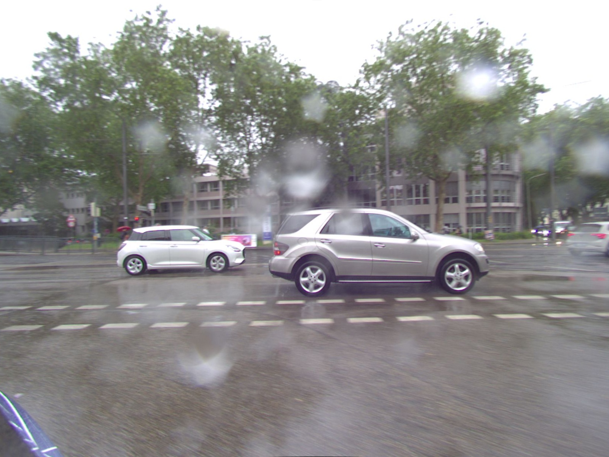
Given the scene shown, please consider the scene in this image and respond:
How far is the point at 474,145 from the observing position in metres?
31.0

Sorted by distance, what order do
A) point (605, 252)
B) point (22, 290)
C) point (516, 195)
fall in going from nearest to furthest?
point (22, 290) → point (605, 252) → point (516, 195)

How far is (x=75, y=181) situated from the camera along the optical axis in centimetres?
5940

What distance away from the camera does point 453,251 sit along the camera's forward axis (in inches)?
295

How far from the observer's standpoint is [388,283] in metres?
7.50

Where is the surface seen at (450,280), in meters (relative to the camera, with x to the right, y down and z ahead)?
(2.92, 1.01, 7.47)

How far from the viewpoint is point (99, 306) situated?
11609mm

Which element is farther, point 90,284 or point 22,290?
point 90,284

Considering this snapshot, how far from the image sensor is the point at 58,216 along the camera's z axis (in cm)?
7589

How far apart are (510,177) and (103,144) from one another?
4737 centimetres

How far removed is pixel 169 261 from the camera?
38.7 feet

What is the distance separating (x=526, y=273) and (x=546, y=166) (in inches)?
2333

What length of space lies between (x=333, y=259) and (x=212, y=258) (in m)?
5.54

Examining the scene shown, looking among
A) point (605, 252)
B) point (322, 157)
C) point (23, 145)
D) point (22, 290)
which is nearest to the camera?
point (22, 290)

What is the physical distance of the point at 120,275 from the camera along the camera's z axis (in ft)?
38.2

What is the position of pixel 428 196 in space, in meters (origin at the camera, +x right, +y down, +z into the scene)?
(16.34, -4.12, 49.27)

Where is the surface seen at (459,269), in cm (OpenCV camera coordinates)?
(309, 80, 745)

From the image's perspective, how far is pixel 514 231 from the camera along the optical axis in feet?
162

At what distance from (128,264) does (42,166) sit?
5366cm

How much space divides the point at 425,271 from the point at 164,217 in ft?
227

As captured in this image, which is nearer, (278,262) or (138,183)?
(278,262)

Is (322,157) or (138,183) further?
(322,157)

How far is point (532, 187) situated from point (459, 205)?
35734 millimetres
